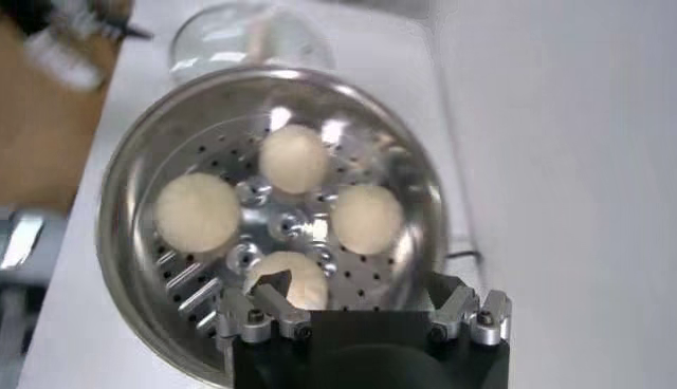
Give me the range from the camera to the spot at <472, 110>.
Approximately 61.1 cm
Work out which of the spot at <22, 353> and the spot at <363, 107> is closer to the camera.
The spot at <363, 107>
Depth ordering question: the spot at <635, 246> in front of the spot at <74, 295> relative to the camera?
Yes
